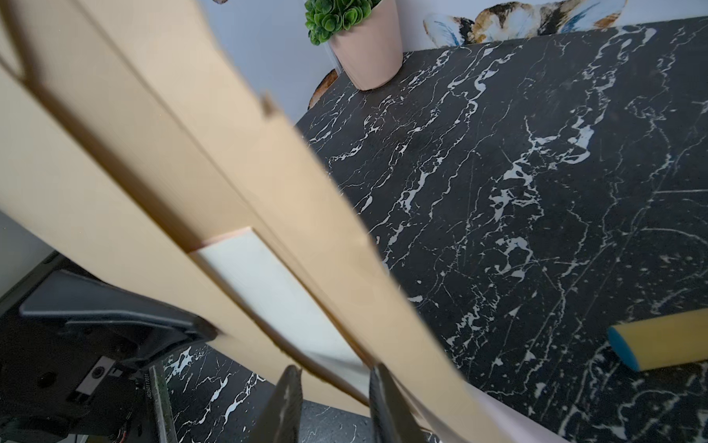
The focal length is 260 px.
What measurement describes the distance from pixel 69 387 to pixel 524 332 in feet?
0.95

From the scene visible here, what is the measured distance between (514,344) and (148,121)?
259 mm

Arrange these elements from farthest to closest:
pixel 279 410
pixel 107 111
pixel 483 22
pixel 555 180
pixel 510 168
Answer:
pixel 483 22 > pixel 510 168 > pixel 555 180 > pixel 279 410 > pixel 107 111

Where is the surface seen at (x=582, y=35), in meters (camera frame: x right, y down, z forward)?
(0.296, -0.225, 0.370)

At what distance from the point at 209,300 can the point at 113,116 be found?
2.42 inches

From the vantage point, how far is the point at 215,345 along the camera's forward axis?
12.6cm

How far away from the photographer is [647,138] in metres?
0.26

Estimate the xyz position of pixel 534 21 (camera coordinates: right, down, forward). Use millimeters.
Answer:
(271, -280, 423)

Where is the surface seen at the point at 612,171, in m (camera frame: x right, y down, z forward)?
(0.234, -0.042, 0.258)

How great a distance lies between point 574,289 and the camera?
0.22m

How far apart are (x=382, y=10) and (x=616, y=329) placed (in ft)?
1.56

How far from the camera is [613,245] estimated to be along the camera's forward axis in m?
0.23

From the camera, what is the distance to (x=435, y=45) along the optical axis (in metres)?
0.55

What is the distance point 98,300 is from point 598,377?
0.29 metres

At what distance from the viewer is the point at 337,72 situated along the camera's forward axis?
0.72 m

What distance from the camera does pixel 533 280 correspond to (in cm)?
23.5

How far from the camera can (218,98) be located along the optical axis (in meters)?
0.04

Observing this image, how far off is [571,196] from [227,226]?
0.31 meters

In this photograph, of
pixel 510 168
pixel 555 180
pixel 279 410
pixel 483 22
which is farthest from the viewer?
pixel 483 22

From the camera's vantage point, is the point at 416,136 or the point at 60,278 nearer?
the point at 60,278

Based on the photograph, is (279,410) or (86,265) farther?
(86,265)

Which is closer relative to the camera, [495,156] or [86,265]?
[86,265]

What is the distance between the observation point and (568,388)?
190 mm
